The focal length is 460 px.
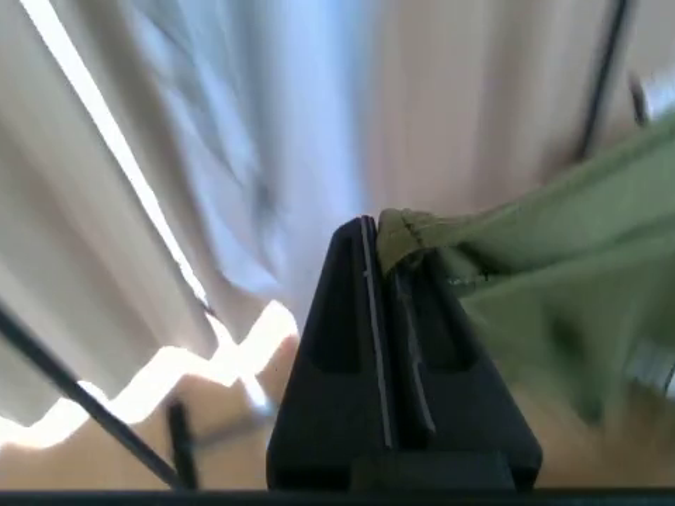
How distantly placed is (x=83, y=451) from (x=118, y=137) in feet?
2.204

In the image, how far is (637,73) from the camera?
2.892 ft

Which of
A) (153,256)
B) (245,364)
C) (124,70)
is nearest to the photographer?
(124,70)

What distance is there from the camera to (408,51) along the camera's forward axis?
68.4cm

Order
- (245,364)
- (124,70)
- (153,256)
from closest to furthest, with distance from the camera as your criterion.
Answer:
(124,70) → (153,256) → (245,364)

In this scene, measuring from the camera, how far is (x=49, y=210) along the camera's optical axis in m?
0.637

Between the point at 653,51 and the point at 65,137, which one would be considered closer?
the point at 65,137

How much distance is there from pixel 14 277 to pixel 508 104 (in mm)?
845

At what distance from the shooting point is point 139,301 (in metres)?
0.790

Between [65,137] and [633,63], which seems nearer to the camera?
[65,137]

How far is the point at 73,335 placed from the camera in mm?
775

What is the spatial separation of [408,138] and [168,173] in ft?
1.296

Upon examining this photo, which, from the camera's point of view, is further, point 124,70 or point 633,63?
point 633,63

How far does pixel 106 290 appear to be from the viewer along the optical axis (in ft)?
2.504

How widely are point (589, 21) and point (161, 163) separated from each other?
0.736 m

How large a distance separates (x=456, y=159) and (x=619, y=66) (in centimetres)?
35.7

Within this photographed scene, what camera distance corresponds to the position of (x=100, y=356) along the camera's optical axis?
0.832m

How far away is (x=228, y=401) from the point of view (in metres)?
0.936

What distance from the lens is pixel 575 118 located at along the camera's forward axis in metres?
0.899

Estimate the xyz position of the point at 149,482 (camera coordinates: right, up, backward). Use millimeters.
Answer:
(-354, -434, -861)

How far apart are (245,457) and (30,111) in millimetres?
665

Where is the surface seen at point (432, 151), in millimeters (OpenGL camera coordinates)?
(170, 183, -820)

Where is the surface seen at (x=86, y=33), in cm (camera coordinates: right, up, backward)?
(-27.8, 24.4, -50.6)
